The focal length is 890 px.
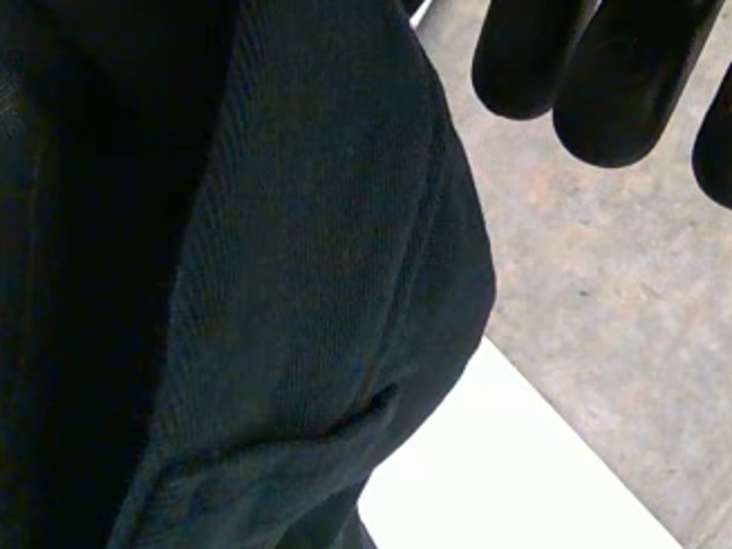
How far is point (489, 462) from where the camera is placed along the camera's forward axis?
0.661 metres

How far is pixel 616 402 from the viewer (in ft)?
2.494

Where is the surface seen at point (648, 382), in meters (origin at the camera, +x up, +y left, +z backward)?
(-0.092, -0.240, -0.740)

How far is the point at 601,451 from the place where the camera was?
76.7 centimetres

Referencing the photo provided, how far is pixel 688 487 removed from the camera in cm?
70.5

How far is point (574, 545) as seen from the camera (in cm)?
62.3

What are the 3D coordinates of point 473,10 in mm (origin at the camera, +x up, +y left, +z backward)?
(287, -116, -934)

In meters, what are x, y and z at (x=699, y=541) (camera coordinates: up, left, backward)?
(-0.212, -0.265, -0.694)

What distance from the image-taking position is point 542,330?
0.825 m

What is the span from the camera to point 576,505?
674mm

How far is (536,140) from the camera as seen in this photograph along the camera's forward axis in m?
0.852

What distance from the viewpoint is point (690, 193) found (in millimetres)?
722
